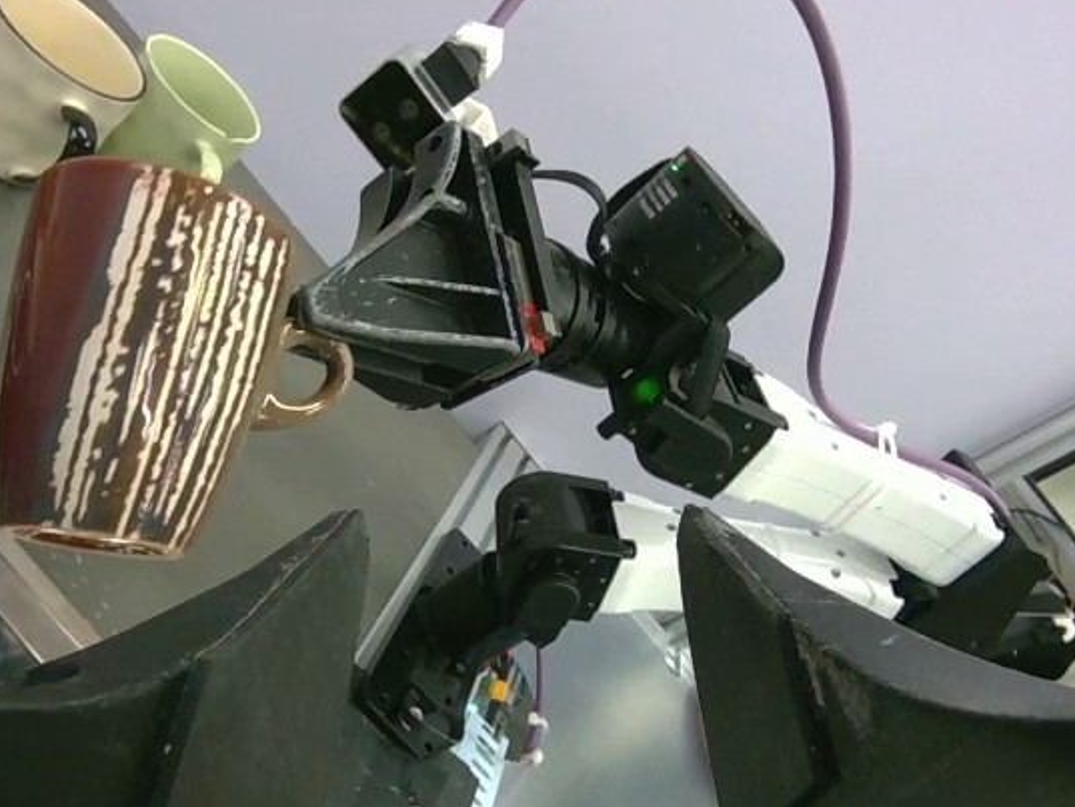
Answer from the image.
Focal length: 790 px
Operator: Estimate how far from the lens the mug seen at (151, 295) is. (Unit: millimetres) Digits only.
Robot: 178
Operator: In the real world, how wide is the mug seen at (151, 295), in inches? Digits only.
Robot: 4
